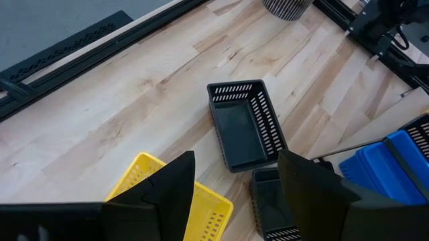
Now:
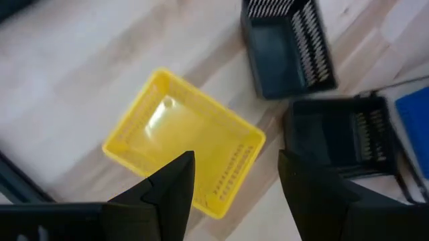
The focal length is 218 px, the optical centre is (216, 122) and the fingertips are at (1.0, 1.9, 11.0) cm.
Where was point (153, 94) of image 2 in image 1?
[136, 172]
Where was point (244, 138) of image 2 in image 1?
[215, 208]
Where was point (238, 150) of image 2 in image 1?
[211, 218]
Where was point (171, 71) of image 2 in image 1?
[151, 153]
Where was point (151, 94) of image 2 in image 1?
[133, 173]
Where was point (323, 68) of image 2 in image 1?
[277, 142]
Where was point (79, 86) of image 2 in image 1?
[68, 167]
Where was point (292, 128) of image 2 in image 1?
[256, 194]
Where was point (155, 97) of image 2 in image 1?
[137, 175]
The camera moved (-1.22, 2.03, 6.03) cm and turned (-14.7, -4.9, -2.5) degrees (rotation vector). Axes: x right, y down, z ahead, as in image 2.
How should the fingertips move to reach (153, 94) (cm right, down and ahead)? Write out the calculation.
In image 1: (136, 172)
Lens distortion: small
Corrected for the turn = (136, 172) rotated by (14.7, 4.9, 2.5) degrees = (157, 112)
Disparity in y = 112 - 94 = 18 px
Pixels from centre = 112 - 122 = -10 px
Depth = (focal length * move down - pixels from centre * move ahead) / disparity = (218 * 2.03 - (-10) * 6.03) / 18 = (442.54 - (-60.3)) / 18 = 502.84 / 18 = 27.9 cm
Right of the camera = (x - centre x) * depth / focal length = (153 - 216) * 27.9 / 218 = -8.1 cm
Down from the camera = (y - centre y) * depth / focal length = (94 - 122) * 27.9 / 218 = -3.6 cm
From the fingertips = (right, down, depth) - fingertips = (-8.1, -3.6, 27.9) - (1.0, 1.9, 11.0) = (-9.1, -5.5, 16.9) cm
If I closed now, would that point be between the fingertips? no
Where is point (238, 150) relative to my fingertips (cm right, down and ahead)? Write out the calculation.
In image 1: (211, 218)
Lens distortion: small
Corrected for the turn = (211, 218) rotated by (14.7, 4.9, 2.5) degrees = (227, 157)
Disparity in x = 227 - 238 = -11 px
Pixels from centre = 227 - 216 = 11 px
Depth = (focal length * move right - pixels from centre * move ahead) / disparity = (218 * (-1.22) - 11 * 6.03) / (-11) = (-265.96 - 66.33) / (-11) = -332.29 / (-11) = 30.2 cm
Right of the camera = (x - centre x) * depth / focal length = (238 - 216) * 30.2 / 218 = 3.0 cm
Down from the camera = (y - centre y) * depth / focal length = (150 - 122) * 30.2 / 218 = 3.9 cm
From the fingertips = (right, down, depth) - fingertips = (3.0, 3.9, 30.2) - (1.0, 1.9, 11.0) = (2.0, 2.0, 19.2) cm
If I closed now, would that point be between the fingertips? no
